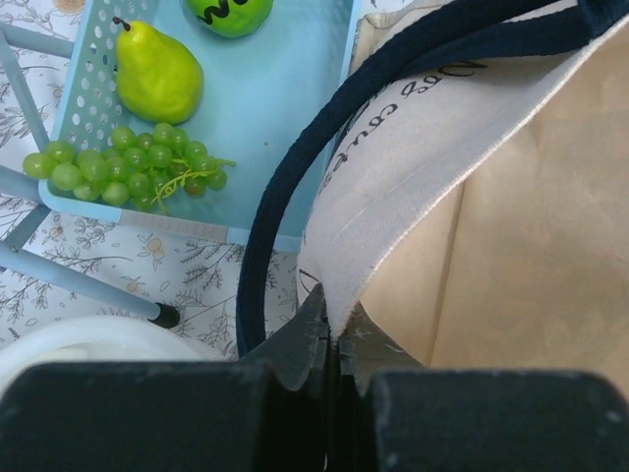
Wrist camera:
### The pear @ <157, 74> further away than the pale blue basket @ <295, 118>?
No

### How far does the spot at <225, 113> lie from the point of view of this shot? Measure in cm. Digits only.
40.7

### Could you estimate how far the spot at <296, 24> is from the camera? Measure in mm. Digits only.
415

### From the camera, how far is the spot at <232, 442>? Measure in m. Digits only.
0.031

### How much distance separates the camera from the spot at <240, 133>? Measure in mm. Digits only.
403

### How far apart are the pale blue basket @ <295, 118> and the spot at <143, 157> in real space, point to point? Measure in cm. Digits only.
13.9

